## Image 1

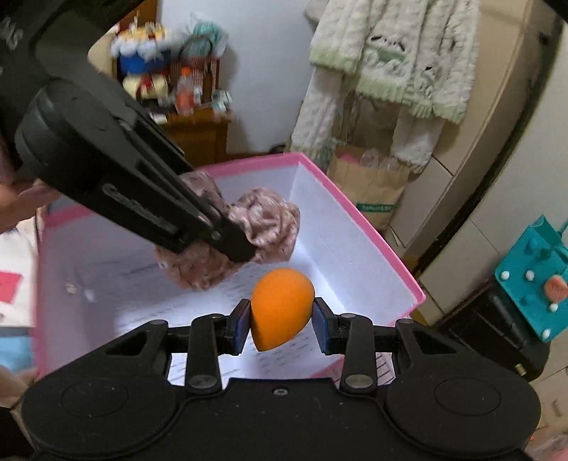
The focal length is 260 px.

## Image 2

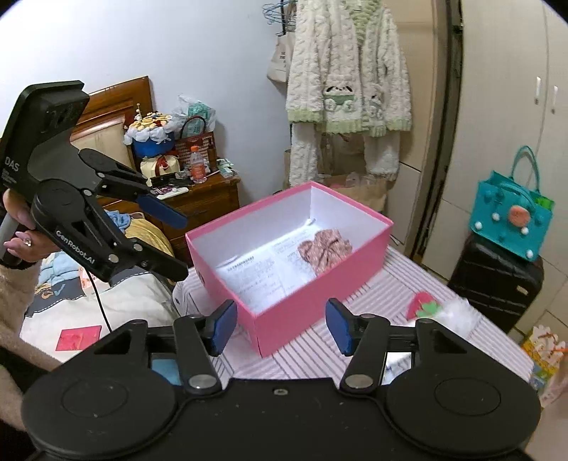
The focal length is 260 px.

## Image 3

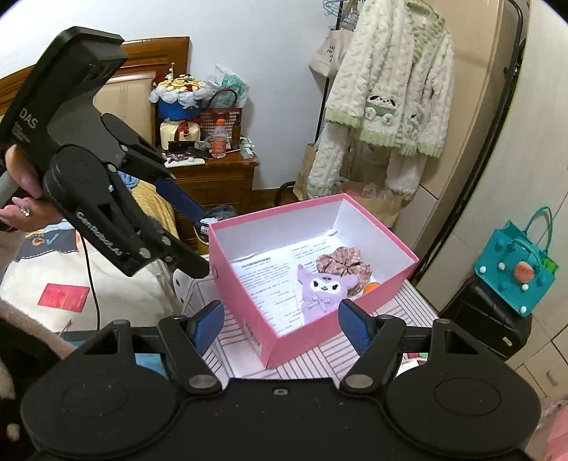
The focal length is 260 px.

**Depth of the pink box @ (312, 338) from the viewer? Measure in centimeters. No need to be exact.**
~34 cm

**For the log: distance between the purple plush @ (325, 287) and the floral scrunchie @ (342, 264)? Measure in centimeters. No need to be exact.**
~8 cm

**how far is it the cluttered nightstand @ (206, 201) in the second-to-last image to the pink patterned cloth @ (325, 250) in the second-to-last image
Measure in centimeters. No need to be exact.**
~84 cm

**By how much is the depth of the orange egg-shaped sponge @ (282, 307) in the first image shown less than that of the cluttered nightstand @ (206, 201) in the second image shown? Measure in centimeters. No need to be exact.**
104 cm

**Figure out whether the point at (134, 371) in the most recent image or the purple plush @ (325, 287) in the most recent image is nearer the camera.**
the point at (134, 371) in the most recent image

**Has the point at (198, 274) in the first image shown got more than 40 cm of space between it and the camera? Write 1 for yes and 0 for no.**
0

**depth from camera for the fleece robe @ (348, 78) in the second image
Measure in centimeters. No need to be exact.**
~82 cm

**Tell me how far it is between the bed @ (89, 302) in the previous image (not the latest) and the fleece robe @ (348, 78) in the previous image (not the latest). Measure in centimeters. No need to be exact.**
~122 cm

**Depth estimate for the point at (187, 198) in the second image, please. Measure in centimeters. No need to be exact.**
~111 cm

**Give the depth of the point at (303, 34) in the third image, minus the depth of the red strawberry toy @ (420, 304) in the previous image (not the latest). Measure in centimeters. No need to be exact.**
71 cm

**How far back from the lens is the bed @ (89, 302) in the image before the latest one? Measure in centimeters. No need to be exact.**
~71 cm

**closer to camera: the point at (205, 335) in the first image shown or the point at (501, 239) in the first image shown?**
the point at (205, 335) in the first image shown

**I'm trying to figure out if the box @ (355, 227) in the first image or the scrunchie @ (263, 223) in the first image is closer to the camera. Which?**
the scrunchie

